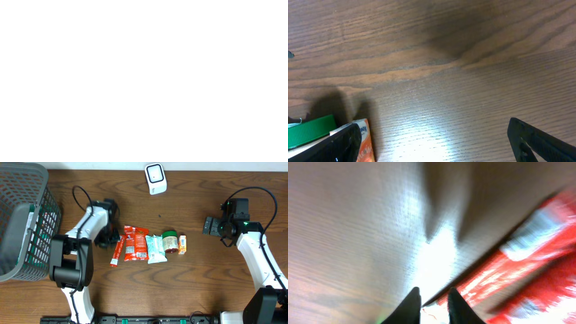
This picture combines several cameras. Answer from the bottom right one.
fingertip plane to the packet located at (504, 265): 2.1 centimeters
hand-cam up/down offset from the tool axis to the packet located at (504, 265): up 0.8 centimeters
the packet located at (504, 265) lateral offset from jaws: right 5.5 centimeters
